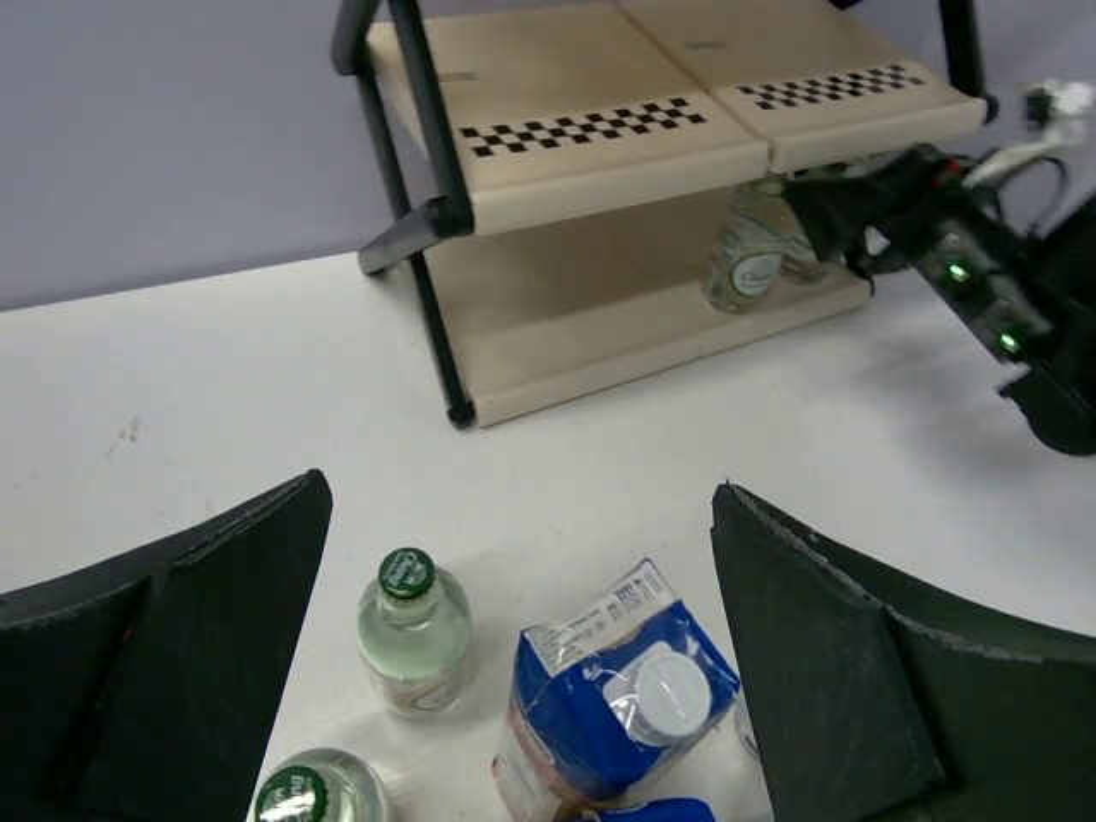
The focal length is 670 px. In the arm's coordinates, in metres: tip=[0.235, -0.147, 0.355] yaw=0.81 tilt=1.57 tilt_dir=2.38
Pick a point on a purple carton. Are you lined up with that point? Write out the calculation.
Purple carton: at (625, 702)
Going straight down, the gripper lands at: (473, 793)
Offset right in the picture ≈ 0.048 m
Offset up in the picture ≈ -0.010 m, ignoring height (the point only appears above the landing spot because of the viewpoint)
Picture right, in the arm's axes = (cos(yaw), sin(yaw)) = (cos(0.81), sin(0.81)) = (0.689, 0.724)
Picture up, in the arm's axes = (-sin(yaw), cos(yaw)) = (-0.724, 0.689)
Move = offset right × picture right + offset up × picture up = 0.048 × (0.689, 0.724) + (-0.010) × (-0.724, 0.689) = (0.040, 0.028) m
New position = tip + move = (0.235, -0.147) + (0.040, 0.028) = (0.275, -0.119) m
Distance to move = √(0.040² + 0.028²) = 0.049 m
Lined up (within 0.02 m)? 0.049 ≥ 0.02, so no
